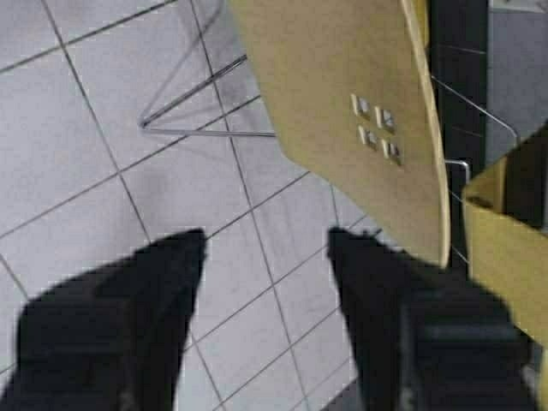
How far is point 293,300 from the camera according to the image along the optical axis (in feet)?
5.471

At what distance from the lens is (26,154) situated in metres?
1.034

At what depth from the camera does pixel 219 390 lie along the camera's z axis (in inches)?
61.65

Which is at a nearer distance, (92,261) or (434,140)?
(434,140)

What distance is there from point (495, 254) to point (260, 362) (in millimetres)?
732

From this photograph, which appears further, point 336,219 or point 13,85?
point 336,219

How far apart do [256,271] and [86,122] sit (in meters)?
0.621

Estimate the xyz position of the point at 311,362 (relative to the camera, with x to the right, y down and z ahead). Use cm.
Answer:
(11.7, 44.7, 181.3)

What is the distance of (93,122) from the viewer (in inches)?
43.69

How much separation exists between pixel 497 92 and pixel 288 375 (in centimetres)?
107.4

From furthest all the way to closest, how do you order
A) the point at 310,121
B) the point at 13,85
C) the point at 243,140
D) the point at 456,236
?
the point at 456,236 → the point at 243,140 → the point at 13,85 → the point at 310,121

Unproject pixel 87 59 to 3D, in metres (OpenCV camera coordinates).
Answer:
(-0.352, -0.309, 1.074)

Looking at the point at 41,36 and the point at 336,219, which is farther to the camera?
the point at 336,219

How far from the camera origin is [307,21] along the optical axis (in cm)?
55.8

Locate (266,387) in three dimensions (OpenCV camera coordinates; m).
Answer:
(-0.023, 0.496, 1.710)

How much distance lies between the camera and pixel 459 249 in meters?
2.126

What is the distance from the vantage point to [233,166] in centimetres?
134.0

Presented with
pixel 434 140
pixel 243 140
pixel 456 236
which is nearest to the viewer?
pixel 434 140

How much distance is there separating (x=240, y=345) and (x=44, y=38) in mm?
923

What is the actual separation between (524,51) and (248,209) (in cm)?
90.5

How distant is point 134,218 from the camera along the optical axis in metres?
1.214

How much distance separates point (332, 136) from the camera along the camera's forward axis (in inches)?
26.28

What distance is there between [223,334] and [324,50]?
1077 mm
